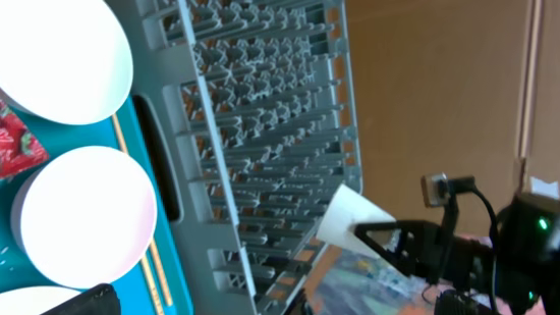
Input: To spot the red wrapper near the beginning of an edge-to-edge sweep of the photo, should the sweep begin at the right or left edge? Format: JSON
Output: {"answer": "left"}
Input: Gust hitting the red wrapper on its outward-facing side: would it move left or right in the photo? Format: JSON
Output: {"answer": "right"}
